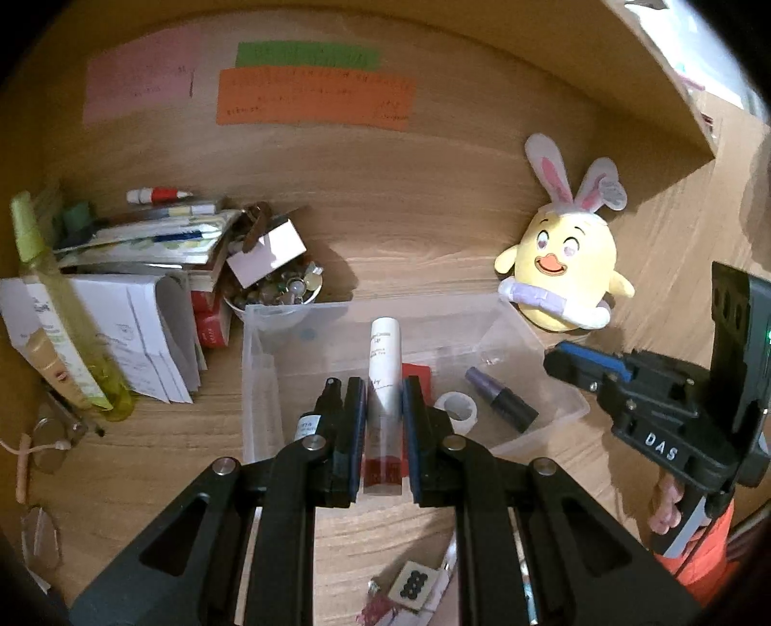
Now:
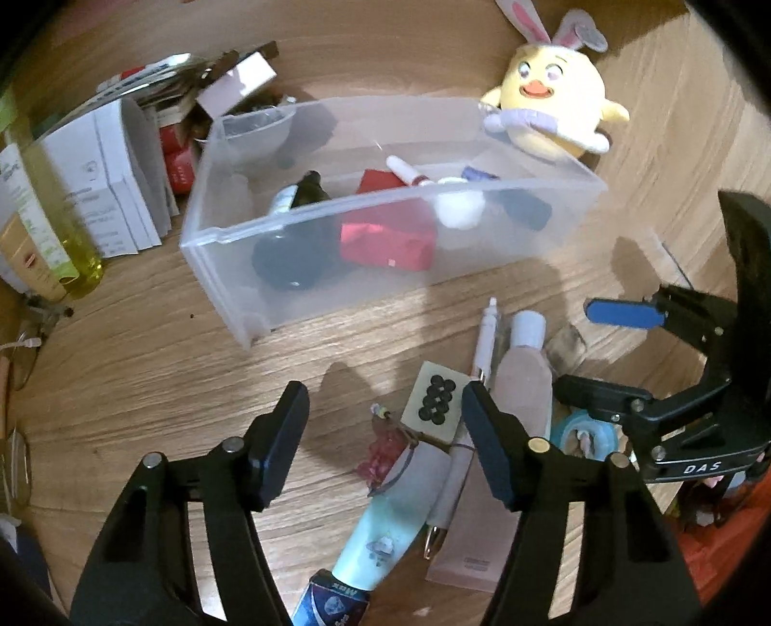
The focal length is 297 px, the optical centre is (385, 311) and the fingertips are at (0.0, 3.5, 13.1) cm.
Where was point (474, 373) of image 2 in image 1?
[441, 566]
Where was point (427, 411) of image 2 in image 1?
[406, 592]
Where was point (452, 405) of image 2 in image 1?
[423, 589]
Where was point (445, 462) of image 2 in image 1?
[414, 620]
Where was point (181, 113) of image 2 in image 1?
[212, 282]
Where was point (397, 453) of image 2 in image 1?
[383, 612]
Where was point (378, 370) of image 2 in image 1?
[375, 557]
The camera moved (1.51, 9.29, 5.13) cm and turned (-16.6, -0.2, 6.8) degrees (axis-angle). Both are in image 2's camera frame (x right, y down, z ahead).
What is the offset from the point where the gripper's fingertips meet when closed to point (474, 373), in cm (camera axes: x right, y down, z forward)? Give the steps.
In image 1: (441, 566)
Lens distortion: too large to triangulate
Depth: about 14.1 cm
Right of the camera: about 4.4 cm
Down from the camera: about 3.1 cm
From the fingertips = (right, down, depth) - fingertips = (4.4, 3.1, 14.1) - (0.0, 3.5, 13.1) = (4.4, -0.4, 1.0) cm
Is that point where the fingertips would close? maybe
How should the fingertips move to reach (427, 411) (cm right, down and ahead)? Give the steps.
In image 1: (406, 592)
Lens distortion: too large to triangulate
Depth: about 12.2 cm
Right of the camera: about 1.8 cm
Down from the camera: about 4.3 cm
From the fingertips = (right, down, depth) - fingertips = (1.8, 4.3, 12.2) - (0.0, 3.5, 13.1) = (1.8, 0.8, -0.9) cm
Is that point where the fingertips would close? yes
